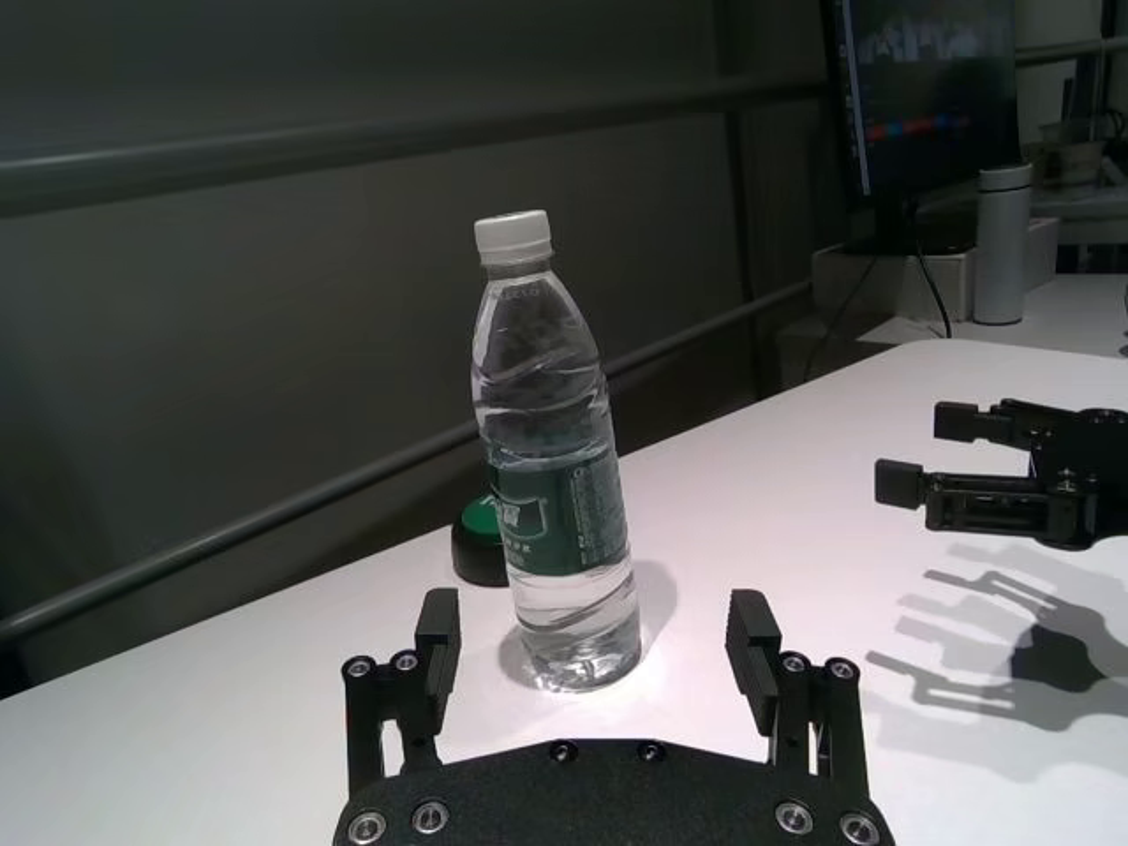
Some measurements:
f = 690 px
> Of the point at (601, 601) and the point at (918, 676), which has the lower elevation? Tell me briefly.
The point at (918, 676) is lower.
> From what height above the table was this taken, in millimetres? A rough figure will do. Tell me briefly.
It's 237 millimeters up.
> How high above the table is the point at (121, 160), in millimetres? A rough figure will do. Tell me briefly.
It's 310 millimeters up.
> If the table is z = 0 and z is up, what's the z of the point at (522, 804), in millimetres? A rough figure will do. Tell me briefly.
Its height is 154 millimeters.
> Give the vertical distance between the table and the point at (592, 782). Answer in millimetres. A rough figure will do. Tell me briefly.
It's 153 millimeters up.
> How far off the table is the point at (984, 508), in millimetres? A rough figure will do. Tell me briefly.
It's 95 millimeters up.
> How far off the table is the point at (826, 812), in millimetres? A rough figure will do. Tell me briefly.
Its height is 147 millimeters.
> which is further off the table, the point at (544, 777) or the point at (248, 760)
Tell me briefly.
It's the point at (544, 777).
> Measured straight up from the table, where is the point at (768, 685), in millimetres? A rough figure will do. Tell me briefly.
Its height is 132 millimeters.
